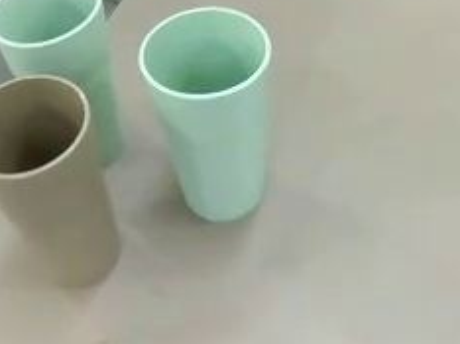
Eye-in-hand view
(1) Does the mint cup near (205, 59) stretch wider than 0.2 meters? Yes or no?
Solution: no
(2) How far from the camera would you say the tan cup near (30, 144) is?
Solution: The camera is 0.500 meters from the tan cup near (30, 144).
